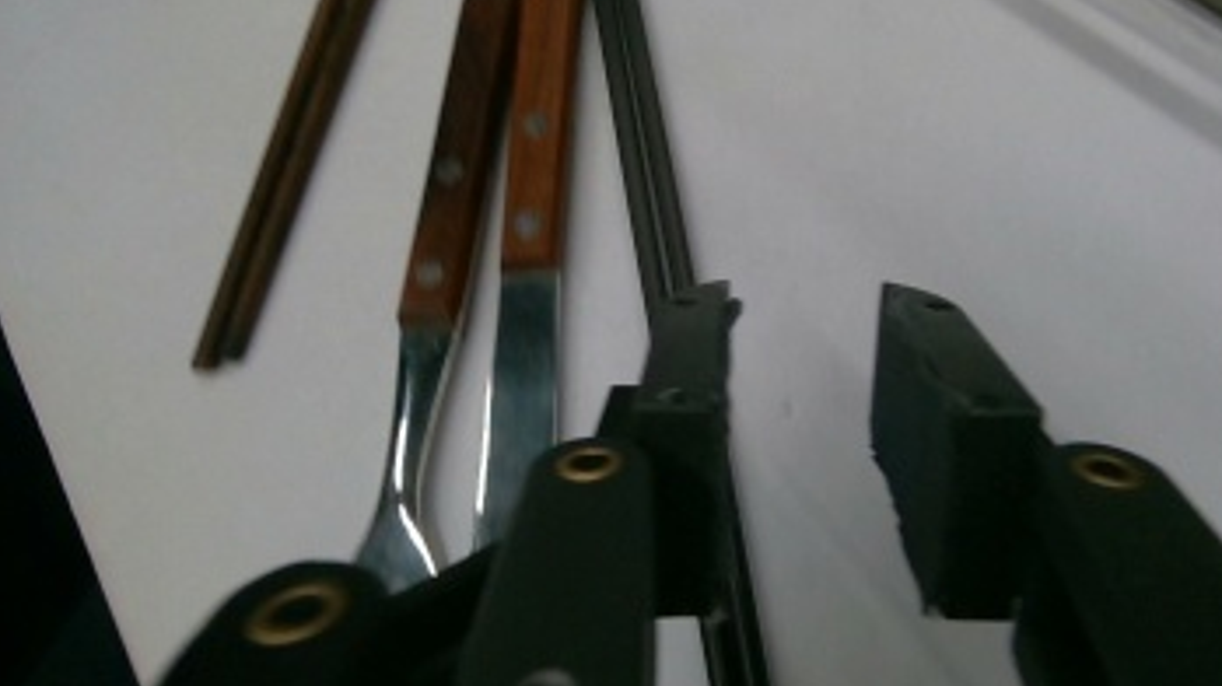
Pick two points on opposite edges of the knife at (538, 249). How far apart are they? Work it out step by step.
Physical size: about 1.3 cm
Edge pixels: (503, 246), (562, 251)
Apparent size = sqrt((562 - 503)^2 + (251 - 246)^2) = 59 px
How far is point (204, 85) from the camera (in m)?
0.209
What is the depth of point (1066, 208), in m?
0.158
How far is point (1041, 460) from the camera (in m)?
0.069
